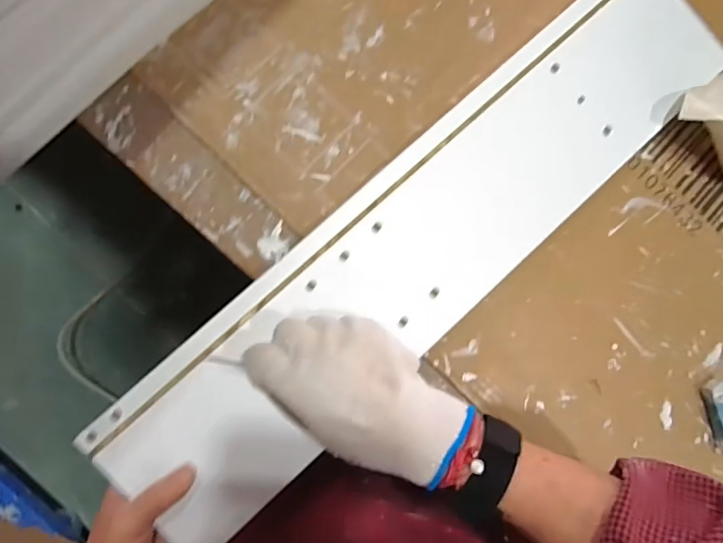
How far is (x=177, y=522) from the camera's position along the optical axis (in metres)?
0.345

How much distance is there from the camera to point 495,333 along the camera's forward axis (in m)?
0.394

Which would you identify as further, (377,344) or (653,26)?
(653,26)

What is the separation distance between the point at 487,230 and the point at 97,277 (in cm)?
98.2

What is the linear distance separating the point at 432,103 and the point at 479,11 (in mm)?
87

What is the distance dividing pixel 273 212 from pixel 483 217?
156 millimetres

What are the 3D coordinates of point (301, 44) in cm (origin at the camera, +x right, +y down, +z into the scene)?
(-4.5, -16.9, 39.1)

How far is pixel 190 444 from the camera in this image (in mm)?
350

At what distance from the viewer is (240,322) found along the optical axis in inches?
14.30

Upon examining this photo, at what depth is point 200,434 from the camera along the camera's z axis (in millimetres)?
352

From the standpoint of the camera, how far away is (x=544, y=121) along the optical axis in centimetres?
39.7

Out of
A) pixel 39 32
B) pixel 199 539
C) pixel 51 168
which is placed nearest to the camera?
pixel 39 32

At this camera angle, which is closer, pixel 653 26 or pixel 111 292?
pixel 653 26

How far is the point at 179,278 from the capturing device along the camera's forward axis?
1158mm

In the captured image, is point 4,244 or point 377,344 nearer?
point 377,344

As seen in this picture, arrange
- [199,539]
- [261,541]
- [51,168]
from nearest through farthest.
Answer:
[199,539] → [261,541] → [51,168]

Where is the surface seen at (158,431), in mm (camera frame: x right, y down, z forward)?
(-137, 109, 349)

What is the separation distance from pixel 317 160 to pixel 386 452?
0.705 feet

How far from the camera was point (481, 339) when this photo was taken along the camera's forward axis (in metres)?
0.393

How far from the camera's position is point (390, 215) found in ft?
1.245

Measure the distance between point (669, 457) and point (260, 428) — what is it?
323 millimetres

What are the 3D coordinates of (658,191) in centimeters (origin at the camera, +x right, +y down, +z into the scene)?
(24.3, -6.5, 41.9)

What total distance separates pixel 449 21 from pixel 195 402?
1.127 feet
